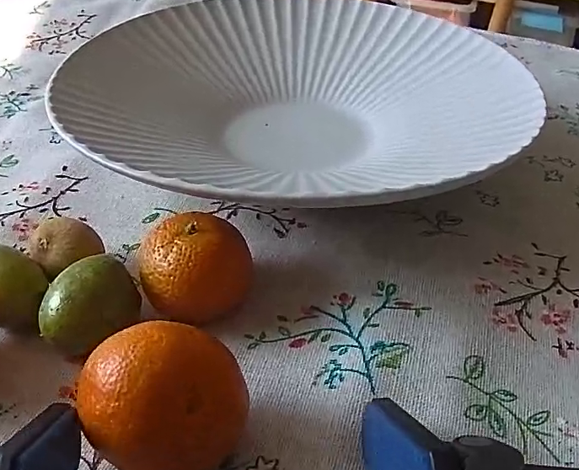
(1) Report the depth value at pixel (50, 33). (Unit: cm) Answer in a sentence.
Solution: Pixel (50, 33) lies at roughly 40.9cm from the camera.
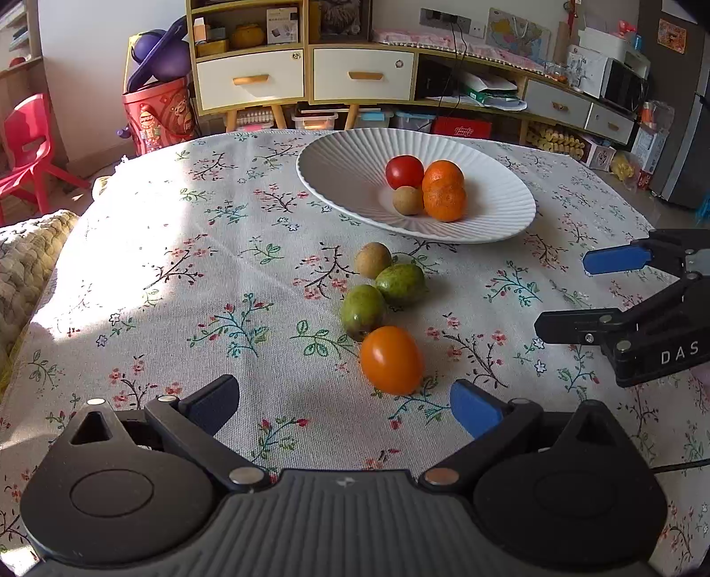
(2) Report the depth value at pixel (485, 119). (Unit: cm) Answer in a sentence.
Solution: Pixel (485, 119) lies at roughly 123.1cm from the camera.
